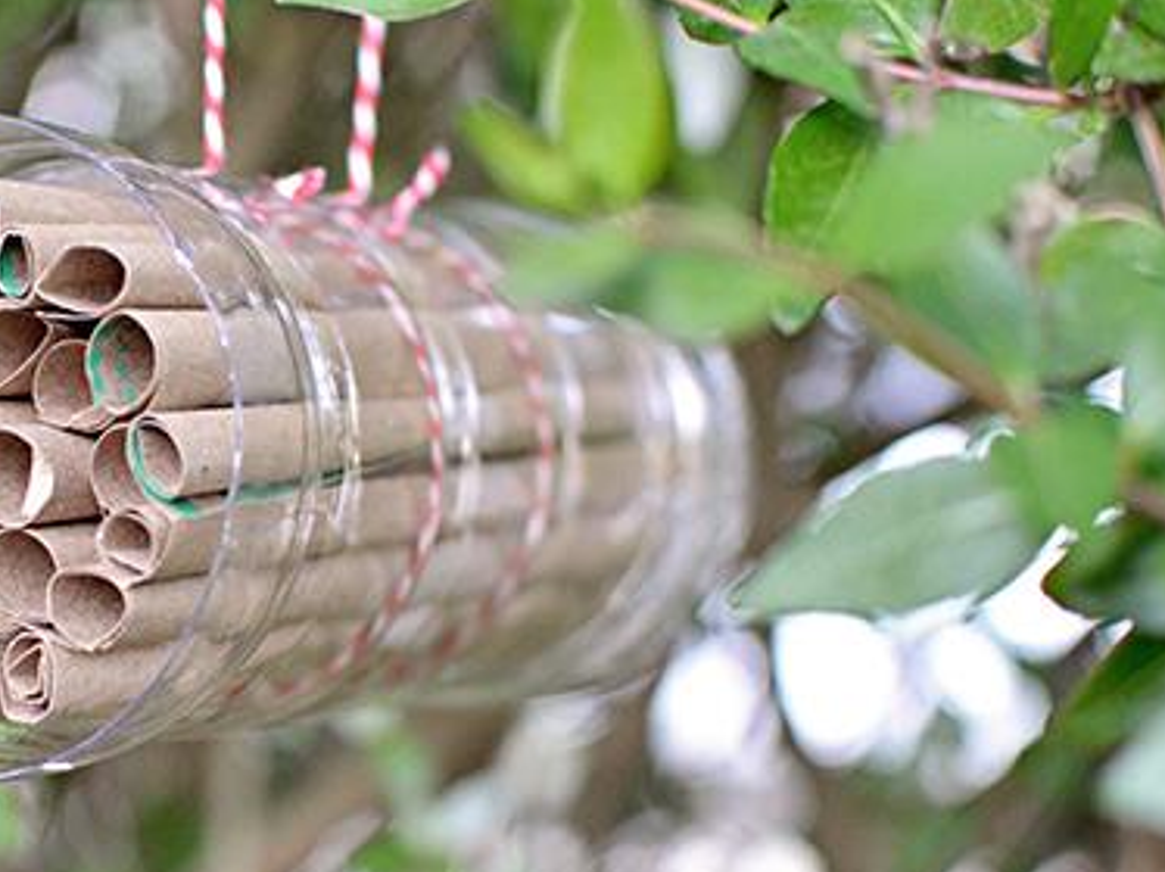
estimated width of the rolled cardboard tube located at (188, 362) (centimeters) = 1.3
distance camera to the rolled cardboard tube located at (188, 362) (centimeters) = 49.3
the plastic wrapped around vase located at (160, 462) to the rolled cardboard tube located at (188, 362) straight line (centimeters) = 1.4
